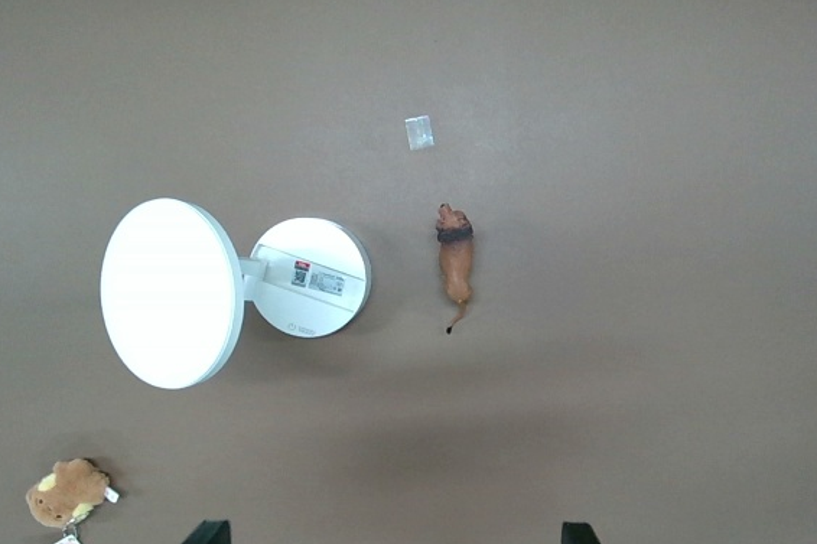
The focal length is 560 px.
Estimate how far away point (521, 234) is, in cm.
56.7
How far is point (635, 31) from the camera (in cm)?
53.3
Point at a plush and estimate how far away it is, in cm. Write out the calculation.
Location: (68, 494)
Endpoints: (51, 475), (87, 514)
Apparent span = sqrt((87 - 51)^2 + (514 - 475)^2) = 53 px
True span ≈ 5.6 cm
Depth = focal length * true span / apparent span = 560 * 5.6 / 53 = 59.2 cm
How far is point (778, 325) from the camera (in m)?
0.573
